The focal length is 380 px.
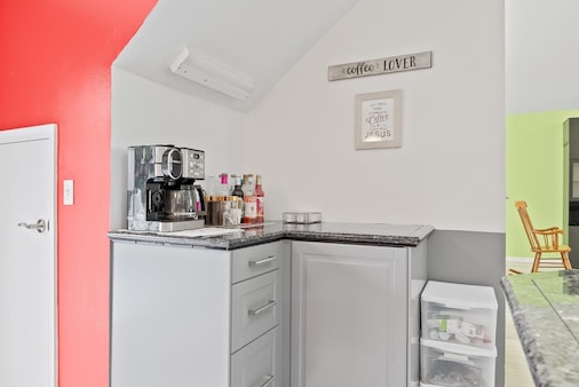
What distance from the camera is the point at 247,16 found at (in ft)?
7.18

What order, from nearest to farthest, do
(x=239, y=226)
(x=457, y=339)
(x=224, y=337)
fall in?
(x=224, y=337)
(x=457, y=339)
(x=239, y=226)

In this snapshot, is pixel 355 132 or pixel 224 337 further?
pixel 355 132

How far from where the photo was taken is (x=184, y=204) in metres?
1.95

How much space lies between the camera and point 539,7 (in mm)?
2741

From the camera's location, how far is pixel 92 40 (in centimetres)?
203

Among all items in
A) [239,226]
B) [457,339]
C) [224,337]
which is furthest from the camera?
[239,226]

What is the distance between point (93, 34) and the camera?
2.03 m

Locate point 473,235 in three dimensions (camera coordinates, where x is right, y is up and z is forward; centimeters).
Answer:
(109, -25, 220)

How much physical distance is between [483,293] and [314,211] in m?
1.19

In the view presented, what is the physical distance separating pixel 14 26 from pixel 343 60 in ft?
6.84

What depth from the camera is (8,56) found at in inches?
93.9

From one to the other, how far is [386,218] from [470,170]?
1.92ft

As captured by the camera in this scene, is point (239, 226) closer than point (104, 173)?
No

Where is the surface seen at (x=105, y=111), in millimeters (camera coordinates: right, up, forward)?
(-930, 414, 1934)

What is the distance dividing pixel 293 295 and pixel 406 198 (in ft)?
3.21

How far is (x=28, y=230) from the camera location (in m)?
2.25

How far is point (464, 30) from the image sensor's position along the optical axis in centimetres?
224

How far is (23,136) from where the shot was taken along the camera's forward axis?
7.44 ft

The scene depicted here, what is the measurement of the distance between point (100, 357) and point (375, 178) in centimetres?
189

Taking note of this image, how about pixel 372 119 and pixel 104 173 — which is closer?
pixel 104 173

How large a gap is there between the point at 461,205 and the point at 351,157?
2.50 ft

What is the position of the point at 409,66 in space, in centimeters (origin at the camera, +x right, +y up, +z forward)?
(76, 80, 238)
